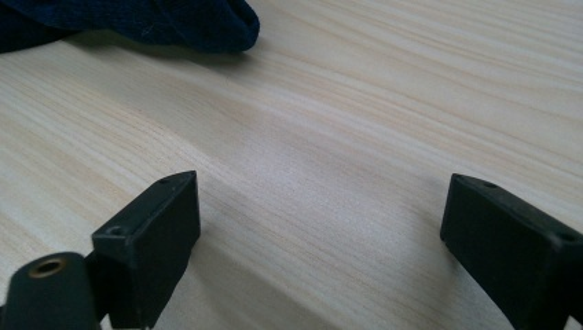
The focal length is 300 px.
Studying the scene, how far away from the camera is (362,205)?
0.108 metres

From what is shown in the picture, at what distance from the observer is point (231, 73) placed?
0.139m

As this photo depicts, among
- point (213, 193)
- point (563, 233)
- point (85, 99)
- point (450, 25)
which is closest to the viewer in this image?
point (563, 233)

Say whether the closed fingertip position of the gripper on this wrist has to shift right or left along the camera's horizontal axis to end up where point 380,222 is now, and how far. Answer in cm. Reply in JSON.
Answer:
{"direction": "right", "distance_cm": 2.3}

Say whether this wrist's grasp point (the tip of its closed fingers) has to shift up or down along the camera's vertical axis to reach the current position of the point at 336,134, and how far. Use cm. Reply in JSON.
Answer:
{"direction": "up", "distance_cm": 1.9}

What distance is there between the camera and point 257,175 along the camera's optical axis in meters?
0.114

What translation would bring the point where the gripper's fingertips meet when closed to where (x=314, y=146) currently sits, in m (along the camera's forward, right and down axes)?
(0.008, 0.000, -0.014)

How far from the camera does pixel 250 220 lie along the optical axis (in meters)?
0.106

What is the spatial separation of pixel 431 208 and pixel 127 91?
0.449 feet

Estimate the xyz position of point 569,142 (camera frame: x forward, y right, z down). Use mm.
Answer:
(119, 112, -9)

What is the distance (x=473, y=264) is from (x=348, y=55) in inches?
4.17

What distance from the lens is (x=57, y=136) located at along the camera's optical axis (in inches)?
4.86

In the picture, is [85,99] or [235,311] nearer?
[235,311]

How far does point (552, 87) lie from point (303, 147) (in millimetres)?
117

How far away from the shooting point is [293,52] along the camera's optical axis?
14.6cm

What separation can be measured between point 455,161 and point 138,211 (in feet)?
0.365

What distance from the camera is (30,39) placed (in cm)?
15.1

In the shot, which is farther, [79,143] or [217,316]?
[79,143]

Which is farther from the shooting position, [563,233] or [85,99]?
[85,99]

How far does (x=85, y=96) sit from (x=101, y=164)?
0.039 meters

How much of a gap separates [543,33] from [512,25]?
1.5 centimetres

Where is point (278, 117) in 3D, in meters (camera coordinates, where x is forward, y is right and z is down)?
(0.127, -0.005, -0.020)

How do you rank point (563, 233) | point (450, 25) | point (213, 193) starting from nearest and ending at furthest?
point (563, 233), point (213, 193), point (450, 25)

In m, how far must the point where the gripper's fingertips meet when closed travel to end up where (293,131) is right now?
0.025

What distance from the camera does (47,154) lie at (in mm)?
119

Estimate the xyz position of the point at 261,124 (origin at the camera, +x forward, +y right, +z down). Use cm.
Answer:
(12.5, -1.2, -1.7)

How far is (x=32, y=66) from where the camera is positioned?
0.469 feet
